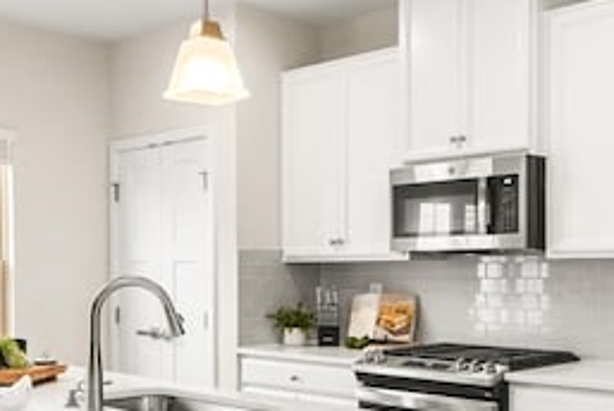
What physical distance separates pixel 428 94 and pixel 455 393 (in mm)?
1409

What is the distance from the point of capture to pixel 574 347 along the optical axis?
3.86m

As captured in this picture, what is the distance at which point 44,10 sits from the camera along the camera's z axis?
5050 millimetres

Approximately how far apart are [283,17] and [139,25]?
2.81 feet

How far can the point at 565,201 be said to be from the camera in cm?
364

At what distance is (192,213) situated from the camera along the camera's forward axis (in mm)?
5094

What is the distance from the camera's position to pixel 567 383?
3164mm

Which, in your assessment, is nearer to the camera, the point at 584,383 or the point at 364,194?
the point at 584,383

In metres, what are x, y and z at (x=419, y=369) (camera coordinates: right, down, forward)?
(0.47, 0.68, 3.61)

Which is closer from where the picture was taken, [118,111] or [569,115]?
[569,115]

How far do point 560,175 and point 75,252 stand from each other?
3.03 metres

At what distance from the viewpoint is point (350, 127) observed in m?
4.58

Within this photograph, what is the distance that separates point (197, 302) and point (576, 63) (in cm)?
249

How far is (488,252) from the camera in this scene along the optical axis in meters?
3.84

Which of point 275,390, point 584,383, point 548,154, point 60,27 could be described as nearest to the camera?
point 584,383

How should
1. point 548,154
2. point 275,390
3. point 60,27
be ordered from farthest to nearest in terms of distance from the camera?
1. point 60,27
2. point 275,390
3. point 548,154

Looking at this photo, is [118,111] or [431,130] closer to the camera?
[431,130]

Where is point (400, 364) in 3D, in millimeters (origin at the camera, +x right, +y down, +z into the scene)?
(398, 676, 3690)

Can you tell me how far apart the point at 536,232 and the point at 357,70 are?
1.38 m

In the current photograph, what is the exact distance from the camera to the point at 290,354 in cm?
435

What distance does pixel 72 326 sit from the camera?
210 inches

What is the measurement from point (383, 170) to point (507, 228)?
89 centimetres

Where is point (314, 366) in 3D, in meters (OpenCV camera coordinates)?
(0.04, 0.78, 4.20)
